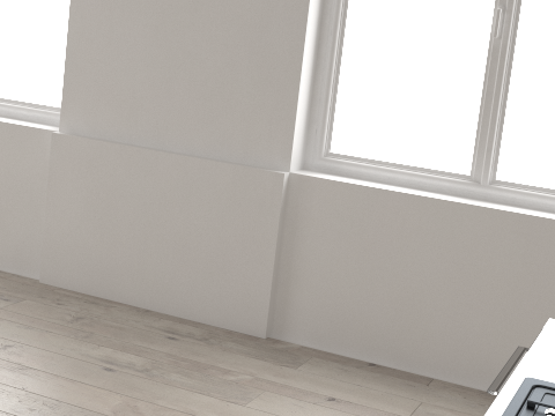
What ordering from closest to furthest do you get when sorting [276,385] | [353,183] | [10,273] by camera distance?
[276,385] → [353,183] → [10,273]

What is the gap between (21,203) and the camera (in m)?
5.59

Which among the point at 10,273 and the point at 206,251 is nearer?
the point at 206,251

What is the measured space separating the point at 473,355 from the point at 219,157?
154 centimetres

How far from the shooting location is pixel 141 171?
519 cm

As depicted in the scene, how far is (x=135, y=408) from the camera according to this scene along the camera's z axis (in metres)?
3.99

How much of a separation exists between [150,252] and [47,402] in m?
1.41

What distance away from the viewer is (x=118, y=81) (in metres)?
5.25

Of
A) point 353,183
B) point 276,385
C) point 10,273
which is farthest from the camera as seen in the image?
point 10,273

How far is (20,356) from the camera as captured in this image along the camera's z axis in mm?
4393

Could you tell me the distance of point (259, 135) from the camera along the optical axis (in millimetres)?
4979

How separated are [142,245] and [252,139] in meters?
0.82

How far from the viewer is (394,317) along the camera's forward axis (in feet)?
15.8

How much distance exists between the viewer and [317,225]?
492 centimetres

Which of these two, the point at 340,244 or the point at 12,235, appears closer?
the point at 340,244

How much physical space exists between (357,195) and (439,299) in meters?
0.61

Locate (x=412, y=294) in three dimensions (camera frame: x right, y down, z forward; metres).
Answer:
(0.62, 0.40, 4.78)

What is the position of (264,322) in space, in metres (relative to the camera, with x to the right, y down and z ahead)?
(-0.07, 0.56, 5.02)

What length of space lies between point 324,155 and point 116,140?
3.63 feet

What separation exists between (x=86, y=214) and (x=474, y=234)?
2028mm

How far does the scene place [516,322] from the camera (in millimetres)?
4606

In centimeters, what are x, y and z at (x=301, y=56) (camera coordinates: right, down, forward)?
(11, -72, 484)

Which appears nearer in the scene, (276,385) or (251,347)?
(276,385)
